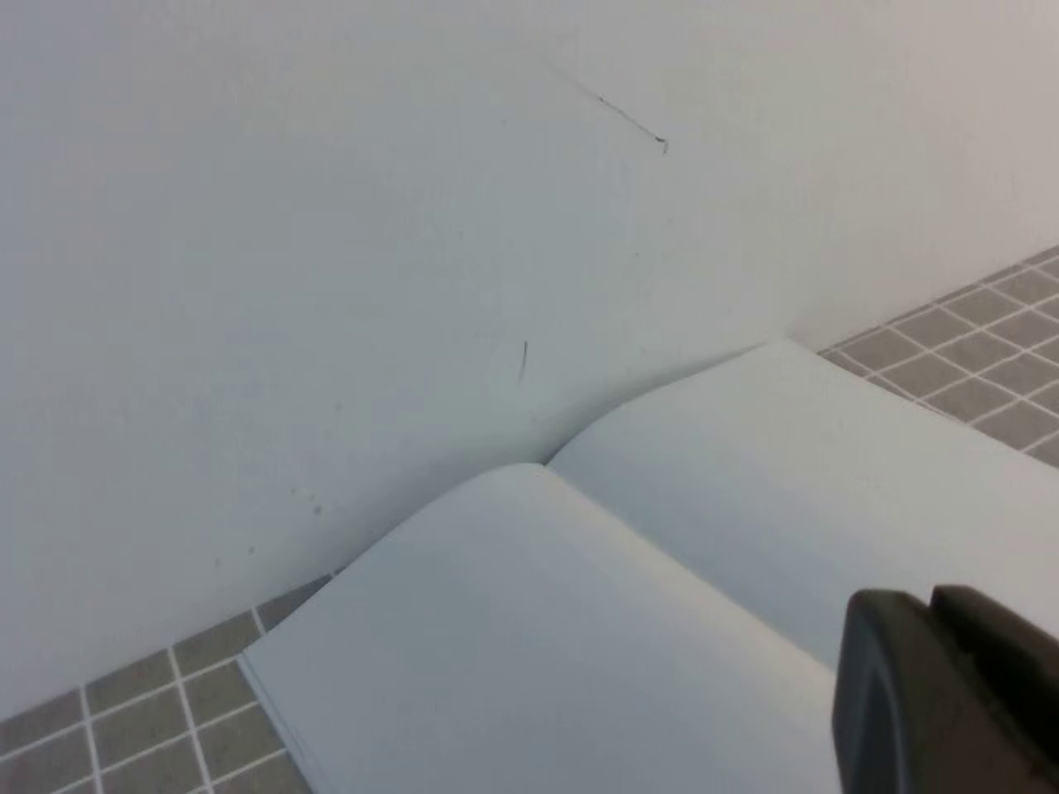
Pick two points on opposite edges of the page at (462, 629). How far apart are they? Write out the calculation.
Real size ≈ 28.7 cm
Opposite edges: (277, 629), (768, 629)
Size in the image = 768 − 277 = 491 px
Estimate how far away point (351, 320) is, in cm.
55.8
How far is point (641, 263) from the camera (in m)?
0.636
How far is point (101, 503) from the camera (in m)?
0.541
